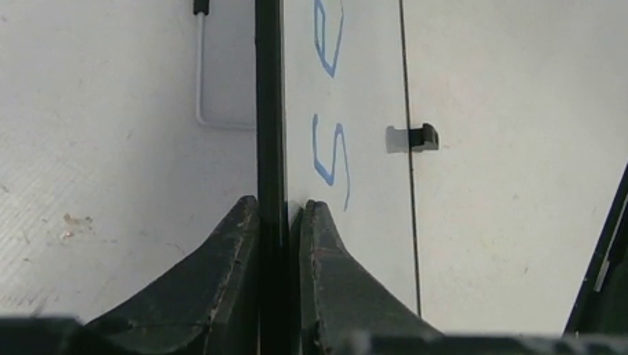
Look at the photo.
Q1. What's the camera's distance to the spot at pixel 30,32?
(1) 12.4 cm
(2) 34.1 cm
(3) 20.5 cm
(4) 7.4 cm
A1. (2)

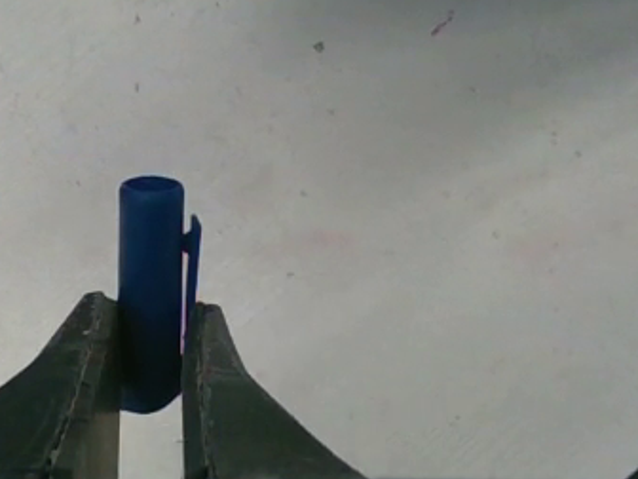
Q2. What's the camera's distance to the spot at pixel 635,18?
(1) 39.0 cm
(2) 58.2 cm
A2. (1)

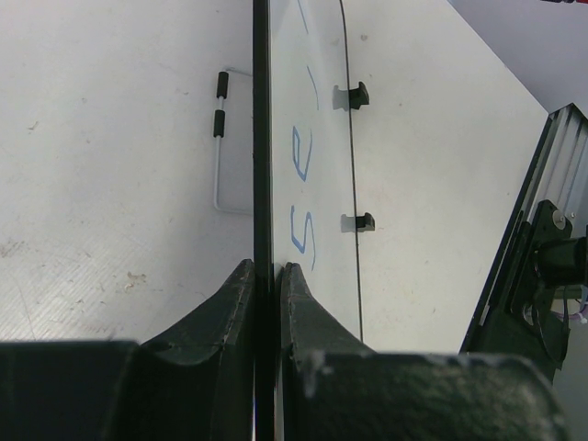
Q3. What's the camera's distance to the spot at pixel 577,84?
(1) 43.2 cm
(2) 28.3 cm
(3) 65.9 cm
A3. (3)

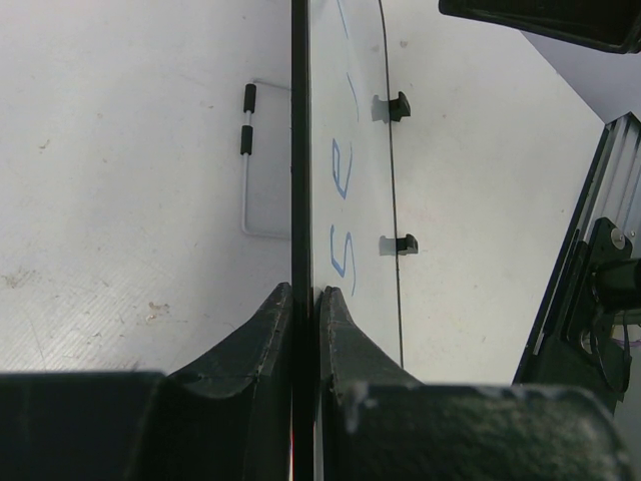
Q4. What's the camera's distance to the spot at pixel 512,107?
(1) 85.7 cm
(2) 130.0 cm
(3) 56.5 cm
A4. (3)

